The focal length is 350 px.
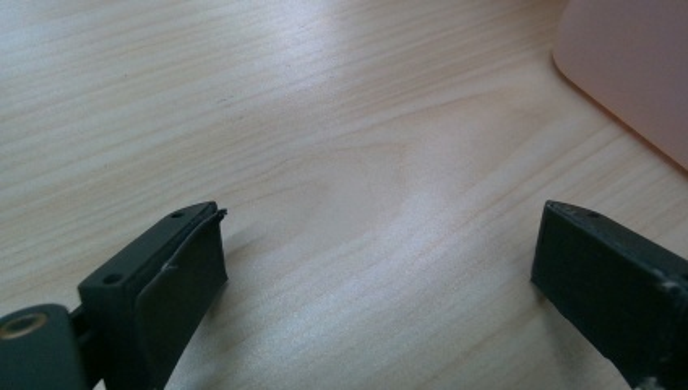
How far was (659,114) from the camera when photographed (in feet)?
0.358

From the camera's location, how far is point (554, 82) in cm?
13.4

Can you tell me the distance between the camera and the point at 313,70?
0.448ft

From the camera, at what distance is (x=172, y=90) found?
0.433 feet

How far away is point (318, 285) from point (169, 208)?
0.174 ft

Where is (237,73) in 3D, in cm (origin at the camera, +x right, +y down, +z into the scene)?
(-4.1, -4.7, 13.6)

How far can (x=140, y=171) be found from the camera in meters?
0.116

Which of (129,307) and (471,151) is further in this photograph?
(471,151)

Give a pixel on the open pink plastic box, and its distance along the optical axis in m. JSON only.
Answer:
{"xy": [633, 73], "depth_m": 0.110}

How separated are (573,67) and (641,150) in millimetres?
37

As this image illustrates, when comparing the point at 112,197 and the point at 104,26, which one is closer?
the point at 112,197

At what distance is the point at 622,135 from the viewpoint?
12.2 centimetres

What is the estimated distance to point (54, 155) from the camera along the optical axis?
0.118 m

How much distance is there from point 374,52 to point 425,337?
0.351 feet

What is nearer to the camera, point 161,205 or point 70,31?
point 161,205

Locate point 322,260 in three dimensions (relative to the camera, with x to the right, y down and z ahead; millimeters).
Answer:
(-6, 19, 102)

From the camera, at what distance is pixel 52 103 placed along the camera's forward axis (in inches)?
5.06

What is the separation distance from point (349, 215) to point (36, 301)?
9.1cm
